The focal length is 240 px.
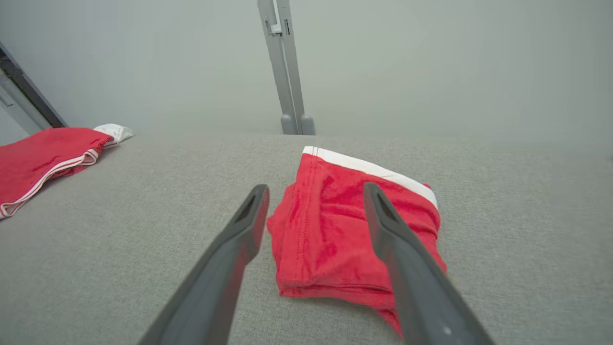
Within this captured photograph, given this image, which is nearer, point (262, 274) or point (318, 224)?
point (318, 224)

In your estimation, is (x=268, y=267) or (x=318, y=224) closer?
(x=318, y=224)

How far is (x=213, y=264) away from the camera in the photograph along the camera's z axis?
0.067 m

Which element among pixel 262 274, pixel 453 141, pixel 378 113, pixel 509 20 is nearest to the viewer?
pixel 262 274

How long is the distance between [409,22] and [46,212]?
789mm

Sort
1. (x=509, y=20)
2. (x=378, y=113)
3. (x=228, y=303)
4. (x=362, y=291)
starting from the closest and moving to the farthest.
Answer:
1. (x=228, y=303)
2. (x=362, y=291)
3. (x=509, y=20)
4. (x=378, y=113)

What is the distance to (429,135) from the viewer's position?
71.2 cm

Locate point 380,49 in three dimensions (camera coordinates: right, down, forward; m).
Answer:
(0.188, -0.304, 0.583)

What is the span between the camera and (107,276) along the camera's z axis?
25.9cm

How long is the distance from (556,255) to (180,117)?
0.993 meters

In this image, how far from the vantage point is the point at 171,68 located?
0.738 metres

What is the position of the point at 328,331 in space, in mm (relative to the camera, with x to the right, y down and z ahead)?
(19, 133, 195)

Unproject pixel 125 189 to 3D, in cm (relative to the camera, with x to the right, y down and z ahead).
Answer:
(-28.3, 2.9, 36.7)

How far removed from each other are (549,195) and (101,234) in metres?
0.565

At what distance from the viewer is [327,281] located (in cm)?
18.0

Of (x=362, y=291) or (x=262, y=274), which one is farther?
(x=262, y=274)

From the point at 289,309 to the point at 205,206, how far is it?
176 millimetres

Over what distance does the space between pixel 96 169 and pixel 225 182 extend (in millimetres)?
288

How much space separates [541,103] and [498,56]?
190 mm

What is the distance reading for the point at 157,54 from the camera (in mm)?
714

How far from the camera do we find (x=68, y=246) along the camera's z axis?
30.0cm

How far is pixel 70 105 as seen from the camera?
3.076 ft

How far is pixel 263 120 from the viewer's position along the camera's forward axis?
0.796 m
